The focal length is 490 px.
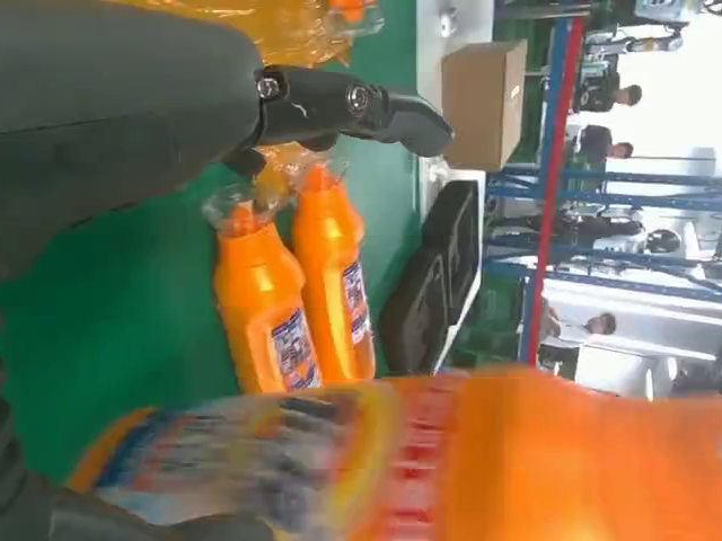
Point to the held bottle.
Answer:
(490, 451)

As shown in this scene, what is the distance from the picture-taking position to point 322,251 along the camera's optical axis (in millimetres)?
520

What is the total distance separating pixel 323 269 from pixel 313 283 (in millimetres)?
20

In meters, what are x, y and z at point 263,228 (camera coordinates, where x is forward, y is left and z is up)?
(0.431, 0.088, 0.038)

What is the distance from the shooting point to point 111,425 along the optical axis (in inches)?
13.27

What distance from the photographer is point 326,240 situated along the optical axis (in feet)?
1.703

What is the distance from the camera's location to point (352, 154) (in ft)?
2.103

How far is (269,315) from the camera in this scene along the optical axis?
43.6 centimetres

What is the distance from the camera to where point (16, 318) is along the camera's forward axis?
10.40 inches

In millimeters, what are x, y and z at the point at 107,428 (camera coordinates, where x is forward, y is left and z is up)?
(334, 180, -113)

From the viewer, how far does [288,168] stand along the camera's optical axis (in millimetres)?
494

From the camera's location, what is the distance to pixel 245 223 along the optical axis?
0.419 metres
